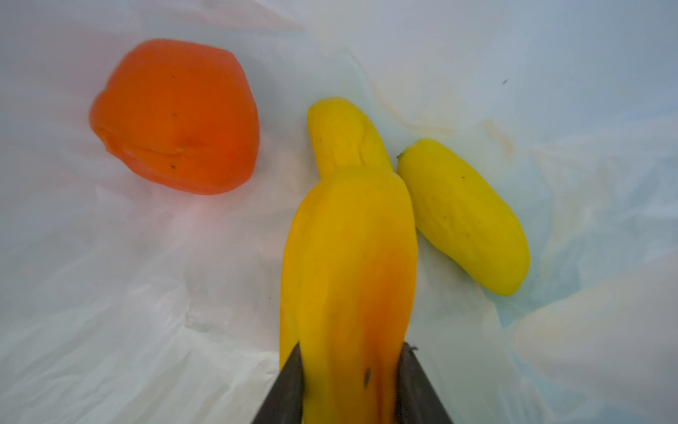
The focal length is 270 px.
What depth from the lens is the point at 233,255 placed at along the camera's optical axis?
16.9cm

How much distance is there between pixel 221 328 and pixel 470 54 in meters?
0.318

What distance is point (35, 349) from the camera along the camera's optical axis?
13.6cm

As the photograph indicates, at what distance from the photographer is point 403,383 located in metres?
0.075

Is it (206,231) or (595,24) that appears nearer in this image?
(206,231)

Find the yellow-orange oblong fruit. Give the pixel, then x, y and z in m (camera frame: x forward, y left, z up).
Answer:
(349,263), at (0.082, -0.004, -0.015)

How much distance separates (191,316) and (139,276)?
35 millimetres

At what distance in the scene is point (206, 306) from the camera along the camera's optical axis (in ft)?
0.524

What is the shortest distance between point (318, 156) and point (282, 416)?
13.1 cm

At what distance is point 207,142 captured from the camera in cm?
12.9

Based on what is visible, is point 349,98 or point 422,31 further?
point 422,31

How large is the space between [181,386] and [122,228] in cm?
8.7

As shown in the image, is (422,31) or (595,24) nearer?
(422,31)

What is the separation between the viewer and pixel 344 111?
0.170 meters

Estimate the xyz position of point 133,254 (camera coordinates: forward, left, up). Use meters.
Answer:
(0.154, 0.115, -0.022)

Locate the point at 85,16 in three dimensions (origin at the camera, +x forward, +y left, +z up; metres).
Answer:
(0.170, 0.159, 0.115)

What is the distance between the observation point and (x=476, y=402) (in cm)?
19.6

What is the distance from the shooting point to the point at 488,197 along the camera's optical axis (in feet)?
0.587
